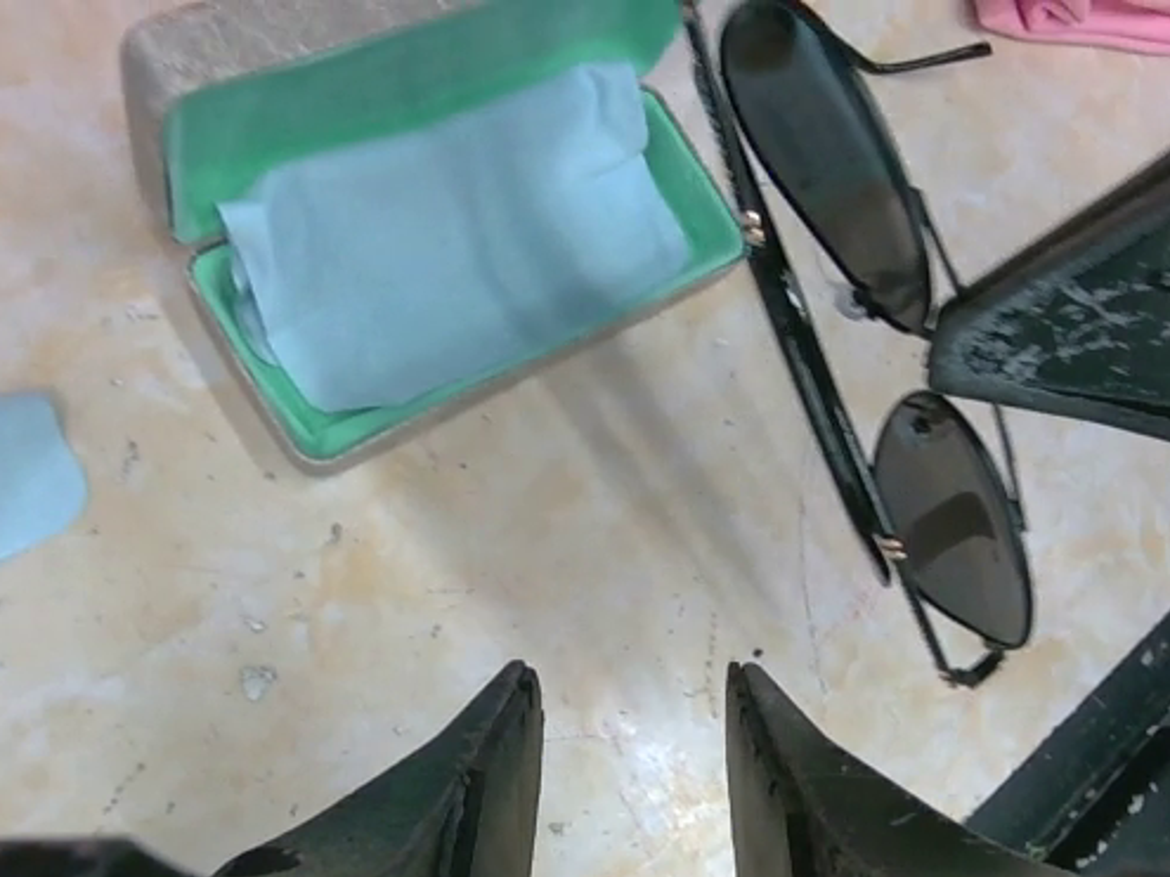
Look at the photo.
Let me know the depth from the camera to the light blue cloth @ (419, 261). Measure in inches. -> 10.4 inches
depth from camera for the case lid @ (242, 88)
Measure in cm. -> 18.3 centimeters
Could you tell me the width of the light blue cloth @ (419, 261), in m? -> 0.066 meters
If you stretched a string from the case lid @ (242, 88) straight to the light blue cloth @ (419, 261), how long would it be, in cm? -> 8.3 centimeters
